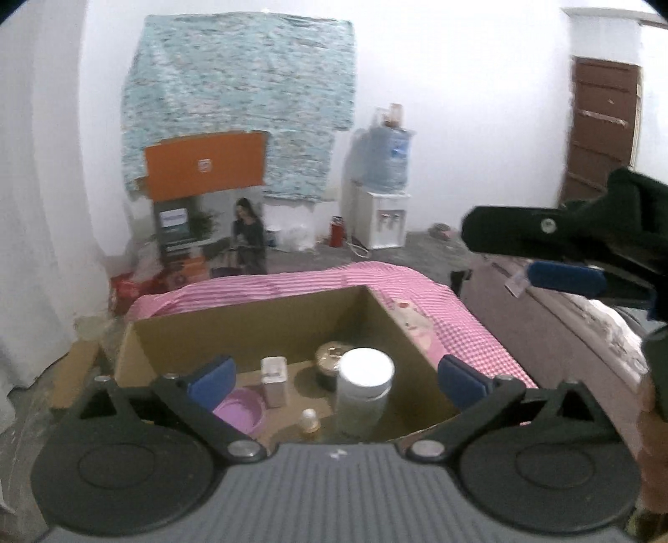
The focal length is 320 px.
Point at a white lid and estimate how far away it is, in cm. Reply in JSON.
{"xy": [365, 370], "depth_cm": 28.0}
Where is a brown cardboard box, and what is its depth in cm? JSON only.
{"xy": [291, 327], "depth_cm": 38.9}
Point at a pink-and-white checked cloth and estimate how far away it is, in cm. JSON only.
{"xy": [464, 338], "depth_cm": 47.5}
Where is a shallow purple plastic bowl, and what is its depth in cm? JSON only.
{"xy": [242, 409], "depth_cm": 34.0}
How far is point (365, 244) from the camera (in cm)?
184.7
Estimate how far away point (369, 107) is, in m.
1.586
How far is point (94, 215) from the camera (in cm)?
103.7
